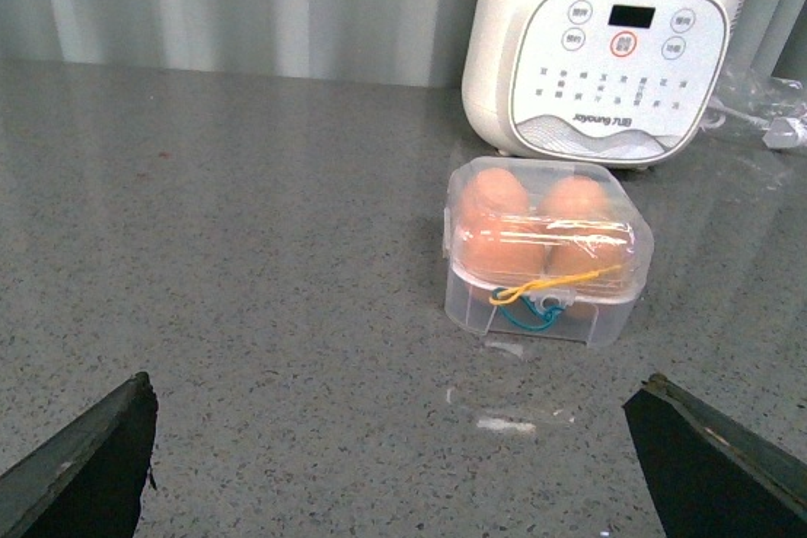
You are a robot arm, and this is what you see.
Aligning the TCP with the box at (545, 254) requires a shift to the right.
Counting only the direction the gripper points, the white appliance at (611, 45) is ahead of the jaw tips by 15.3 inches.
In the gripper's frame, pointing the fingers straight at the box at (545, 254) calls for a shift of 3.7 inches to the right and 2.7 inches down.
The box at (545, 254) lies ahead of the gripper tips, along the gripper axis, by 7.0 inches.
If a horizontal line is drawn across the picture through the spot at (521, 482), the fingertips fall above it.
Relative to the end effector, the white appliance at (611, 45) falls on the right.
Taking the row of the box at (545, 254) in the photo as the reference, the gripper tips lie below it.
